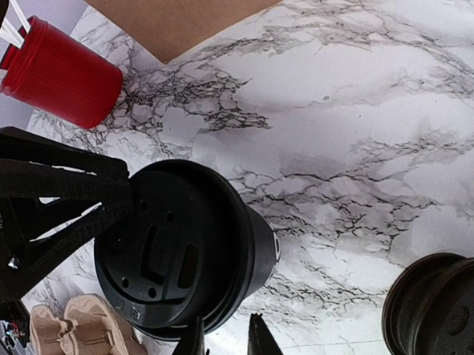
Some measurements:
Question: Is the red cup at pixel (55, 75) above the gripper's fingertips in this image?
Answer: Yes.

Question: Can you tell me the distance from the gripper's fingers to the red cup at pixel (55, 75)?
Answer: Roughly 0.320 m.

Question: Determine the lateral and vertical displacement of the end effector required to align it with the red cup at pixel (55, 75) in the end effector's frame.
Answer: 0.195 m left, 0.092 m up.

